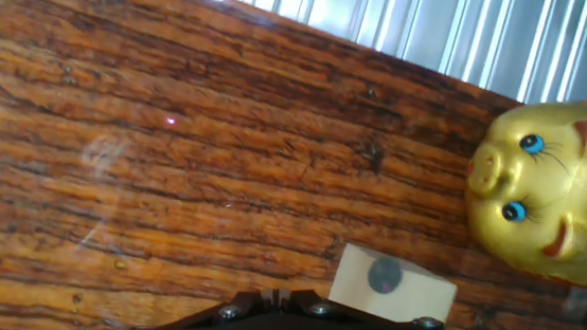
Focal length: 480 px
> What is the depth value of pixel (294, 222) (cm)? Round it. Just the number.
35
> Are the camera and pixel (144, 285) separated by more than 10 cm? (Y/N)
Y
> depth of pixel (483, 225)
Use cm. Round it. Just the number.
33
